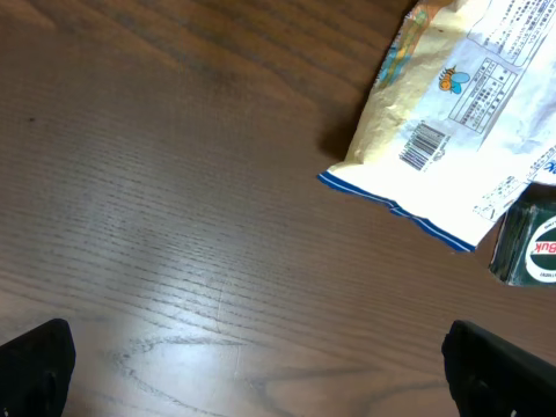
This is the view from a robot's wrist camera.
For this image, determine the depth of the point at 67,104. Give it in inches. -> 8.7
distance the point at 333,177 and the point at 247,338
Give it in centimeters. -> 14.6
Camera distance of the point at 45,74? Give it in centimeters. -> 21.3
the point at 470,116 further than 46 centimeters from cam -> nope
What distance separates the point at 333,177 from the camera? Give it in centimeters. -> 22.8
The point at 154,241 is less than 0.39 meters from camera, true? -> yep
